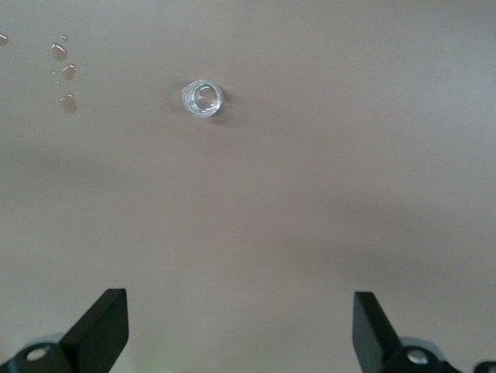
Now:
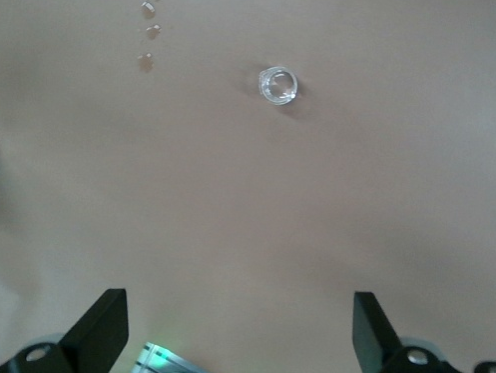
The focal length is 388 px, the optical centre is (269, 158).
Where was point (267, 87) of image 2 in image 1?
[194, 102]
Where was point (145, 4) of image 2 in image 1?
[54, 46]
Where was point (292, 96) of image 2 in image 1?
[218, 106]
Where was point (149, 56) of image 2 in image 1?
[70, 96]
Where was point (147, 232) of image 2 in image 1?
[109, 270]
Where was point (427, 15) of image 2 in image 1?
[327, 4]
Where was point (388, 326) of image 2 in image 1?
on the gripper
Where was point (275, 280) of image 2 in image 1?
[247, 285]
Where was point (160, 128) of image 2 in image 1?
[98, 165]
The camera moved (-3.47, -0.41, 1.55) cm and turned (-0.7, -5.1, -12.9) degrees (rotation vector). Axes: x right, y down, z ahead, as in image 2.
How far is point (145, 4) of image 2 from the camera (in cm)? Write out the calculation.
Match in image 1: (54, 46)
Lens distortion: small
Without the rotation = (54, 46) rotated by (0.7, 5.1, 12.9) degrees = (125, 6)
Parallax in x = 125 − 145 = -20 px
Pixels from centre = 125 − 269 = -144 px
Depth = (focal length × move right − pixels from centre × move ahead) / parallax = (388 × (-3.47) − (-144) × 1.55) / (-20) = (-1346.36 − (-223.2)) / (-20) = -1123.16 / (-20) = 56.2 cm
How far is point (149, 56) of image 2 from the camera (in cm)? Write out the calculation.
Match in image 1: (70, 96)
Lens distortion: small
Without the rotation = (70, 96) rotated by (0.7, 5.1, 12.9) degrees = (129, 56)
Parallax in x = 129 − 149 = -20 px
Pixels from centre = 129 − 269 = -140 px
Depth = (focal length × move right − pixels from centre × move ahead) / parallax = (388 × (-3.47) − (-140) × 1.55) / (-20) = (-1346.36 − (-217)) / (-20) = -1129.36 / (-20) = 56.5 cm
